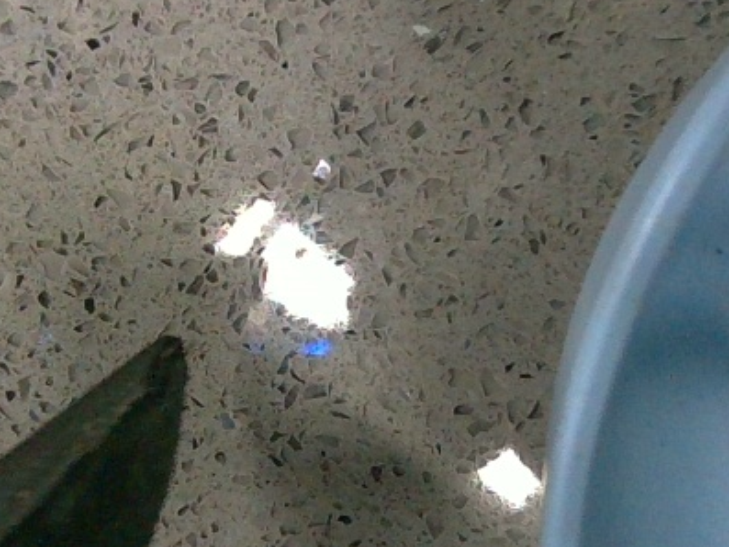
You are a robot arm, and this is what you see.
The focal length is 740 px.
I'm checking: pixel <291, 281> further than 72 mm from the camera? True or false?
true
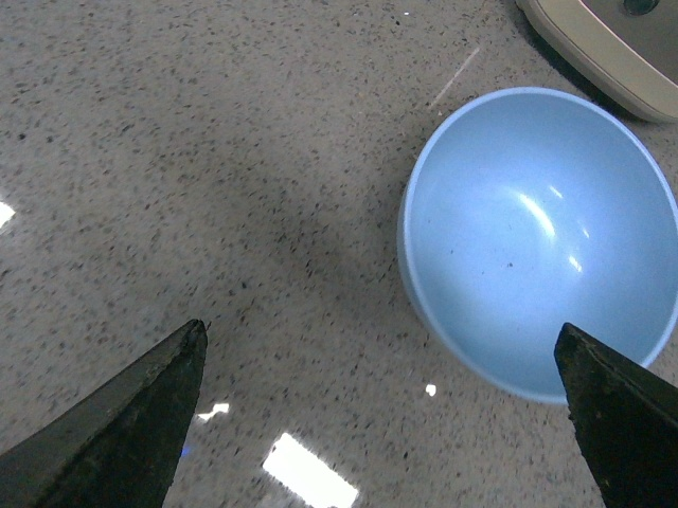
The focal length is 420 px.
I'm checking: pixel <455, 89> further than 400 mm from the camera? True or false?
false
